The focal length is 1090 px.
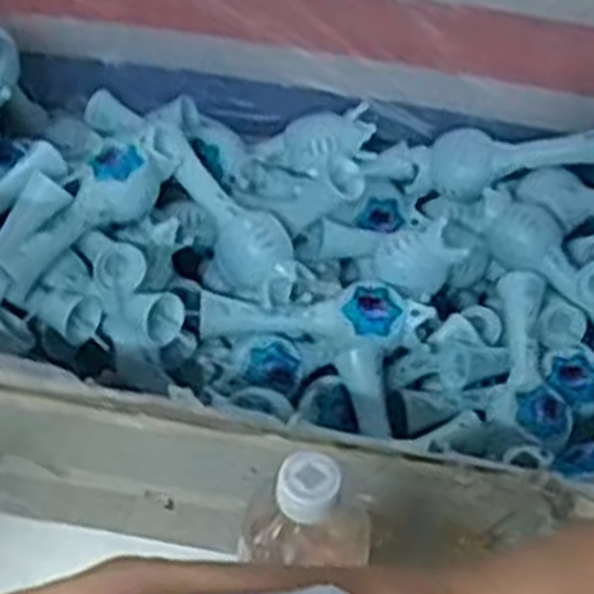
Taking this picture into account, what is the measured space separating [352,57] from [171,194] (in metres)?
0.25

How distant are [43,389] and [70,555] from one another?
0.485ft

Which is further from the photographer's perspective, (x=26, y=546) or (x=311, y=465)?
(x=26, y=546)

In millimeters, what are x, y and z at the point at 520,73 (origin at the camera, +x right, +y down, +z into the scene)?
(239, -237, 1238)

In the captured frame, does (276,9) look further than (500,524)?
Yes

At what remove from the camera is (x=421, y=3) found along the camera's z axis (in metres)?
1.20

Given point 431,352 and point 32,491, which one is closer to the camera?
point 32,491

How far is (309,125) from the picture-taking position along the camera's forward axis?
130.3cm

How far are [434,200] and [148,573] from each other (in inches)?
43.29

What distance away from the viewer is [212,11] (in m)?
1.26

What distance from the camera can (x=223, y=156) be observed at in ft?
4.13

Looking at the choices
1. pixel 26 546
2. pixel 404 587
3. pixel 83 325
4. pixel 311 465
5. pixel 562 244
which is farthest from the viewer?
pixel 562 244

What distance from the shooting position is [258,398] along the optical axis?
41.09 inches

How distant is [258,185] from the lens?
1288 millimetres

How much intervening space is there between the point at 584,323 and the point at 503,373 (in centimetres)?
9.9

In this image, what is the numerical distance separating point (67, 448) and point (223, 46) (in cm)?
69.6

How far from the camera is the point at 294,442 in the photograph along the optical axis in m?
0.73

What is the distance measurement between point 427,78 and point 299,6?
0.529 ft

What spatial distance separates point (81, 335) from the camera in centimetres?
106.5

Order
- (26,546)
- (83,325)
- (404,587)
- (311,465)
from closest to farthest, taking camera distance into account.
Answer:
(404,587) → (311,465) → (26,546) → (83,325)

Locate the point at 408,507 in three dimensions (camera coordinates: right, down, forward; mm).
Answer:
(73, 137, 701)

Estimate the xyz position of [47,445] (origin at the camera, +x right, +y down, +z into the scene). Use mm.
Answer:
(-167, 99, 720)

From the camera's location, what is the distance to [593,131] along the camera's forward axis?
1.24m
